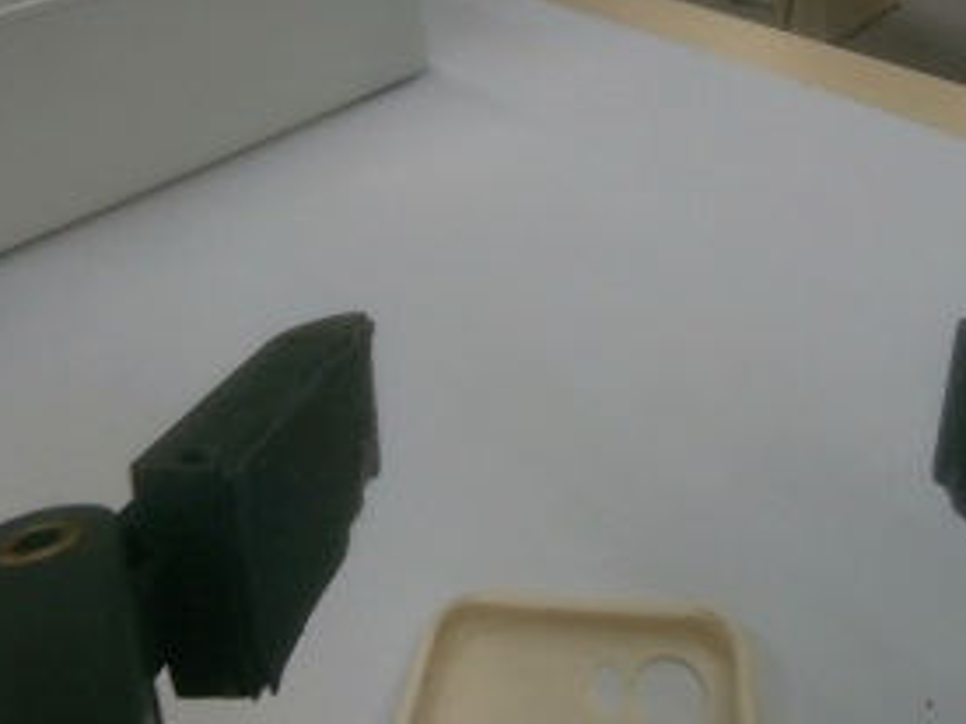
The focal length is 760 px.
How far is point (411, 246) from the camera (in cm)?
32.1
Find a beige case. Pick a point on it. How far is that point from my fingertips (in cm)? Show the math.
Where the fingertips would meet: pixel (646, 348), depth: about 11.2 cm
Beige case: pixel (530, 662), depth: about 19.1 cm
Forward = object depth - fingertip depth = 19.1 - 11.2 = 7.9 cm
Right of the fingertips: about -2.3 cm
Down from the fingertips: about 8.4 cm
Total distance = sqrt(forward^2 + right^2 + down^2) = sqrt(7.9^2 + (-2.3)^2 + 8.4^2) = 11.8 cm
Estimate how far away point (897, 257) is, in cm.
30.2
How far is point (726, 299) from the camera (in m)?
0.29
